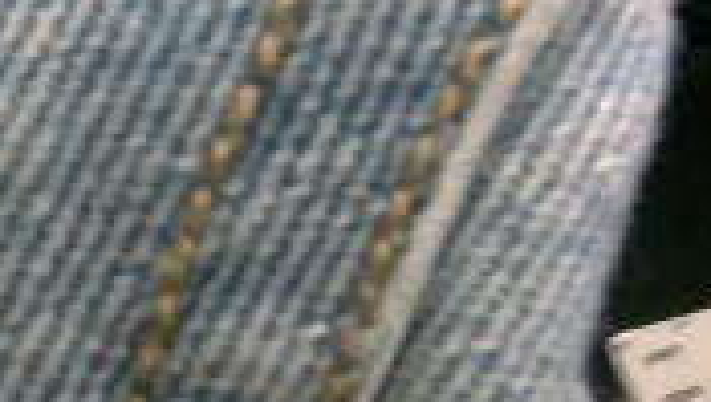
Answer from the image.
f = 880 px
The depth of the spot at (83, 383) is 0.051 meters.
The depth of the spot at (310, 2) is 0.050 meters.
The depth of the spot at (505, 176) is 0.054 meters.
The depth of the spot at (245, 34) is 0.050 meters.
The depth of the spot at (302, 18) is 0.050 meters.
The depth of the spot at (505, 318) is 0.054 meters.
